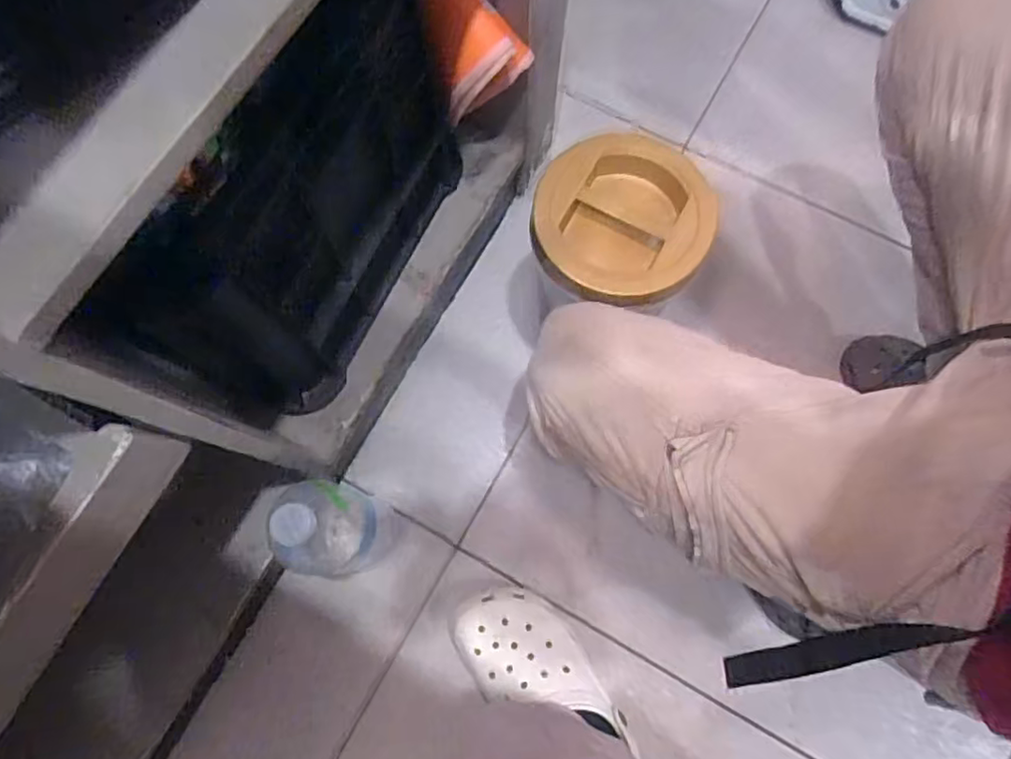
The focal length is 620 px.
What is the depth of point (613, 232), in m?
0.55
